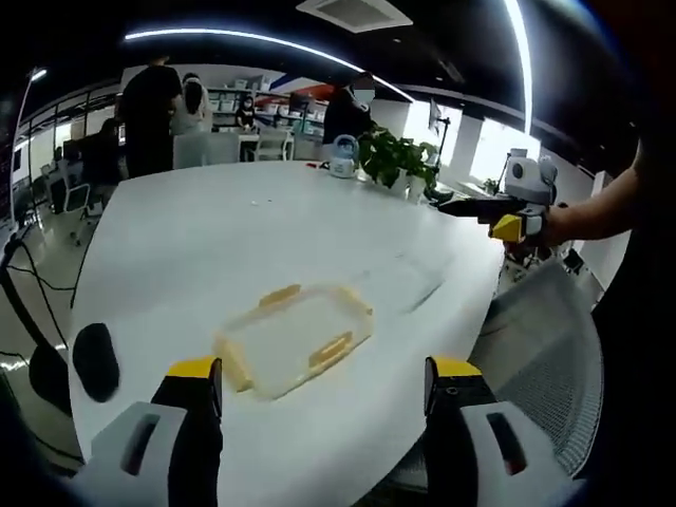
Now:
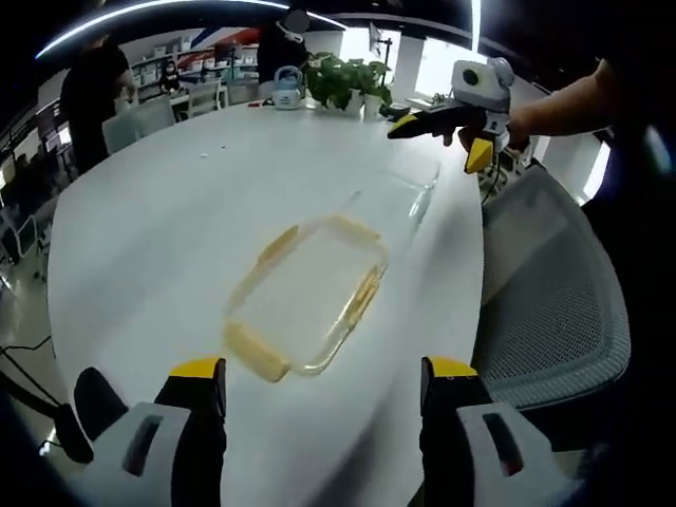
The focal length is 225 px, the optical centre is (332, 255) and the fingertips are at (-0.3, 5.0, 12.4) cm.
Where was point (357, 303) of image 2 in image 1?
[321, 356]
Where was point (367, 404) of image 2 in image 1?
[317, 435]
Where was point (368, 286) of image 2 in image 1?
[336, 346]
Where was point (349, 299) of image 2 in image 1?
[314, 350]
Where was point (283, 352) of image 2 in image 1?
[250, 372]
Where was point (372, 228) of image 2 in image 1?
[367, 304]
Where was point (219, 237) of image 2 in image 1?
[239, 274]
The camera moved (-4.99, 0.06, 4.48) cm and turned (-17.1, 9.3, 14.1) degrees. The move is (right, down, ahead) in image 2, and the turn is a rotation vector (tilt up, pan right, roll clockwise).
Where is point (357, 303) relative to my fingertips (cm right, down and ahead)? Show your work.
In image 1: (321, 356)
Lens distortion: small
With the camera's turn undone = (321, 356) rotated by (17.1, -9.3, -14.1) degrees = (302, 288)
Disparity in x = 302 - 357 = -55 px
Pixels from centre = 302 - 332 = -30 px
Depth = (focal length × move right - pixels from centre × move ahead) / disparity = (225 × (-4.99) - (-30) × 4.48) / (-55) = (-1122.75 - (-134.4)) / (-55) = -988.35 / (-55) = 18.0 cm
Right of the camera = (x - centre x) × depth / focal length = (357 - 332) × 18.0 / 225 = 2.0 cm
Down from the camera = (y - centre y) × depth / focal length = (303 - 255) × 18.0 / 225 = 3.8 cm
Offset = (right, down, depth) - fingertips = (2.0, 3.8, 18.0) - (-0.3, 5.0, 12.4) = (2.3, -1.2, 5.6) cm
If I closed now, would that point be between the fingertips? no
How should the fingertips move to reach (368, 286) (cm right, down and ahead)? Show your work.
In image 1: (336, 346)
Lens distortion: small
With the camera's turn undone = (336, 346) rotated by (17.1, -9.3, -14.1) degrees = (313, 276)
Disparity in x = 313 - 368 = -55 px
Pixels from centre = 313 - 332 = -19 px
Depth = (focal length × move right - pixels from centre × move ahead) / disparity = (225 × (-4.99) - (-19) × 4.48) / (-55) = (-1122.75 - (-85.12)) / (-55) = -1037.63 / (-55) = 18.9 cm
Right of the camera = (x - centre x) × depth / focal length = (368 - 332) × 18.9 / 225 = 3.0 cm
Down from the camera = (y - centre y) × depth / focal length = (286 - 255) × 18.9 / 225 = 2.6 cm
Offset = (right, down, depth) - fingertips = (3.0, 2.6, 18.9) - (-0.3, 5.0, 12.4) = (3.3, -2.4, 6.5) cm
If I closed now, would that point be between the fingertips? no
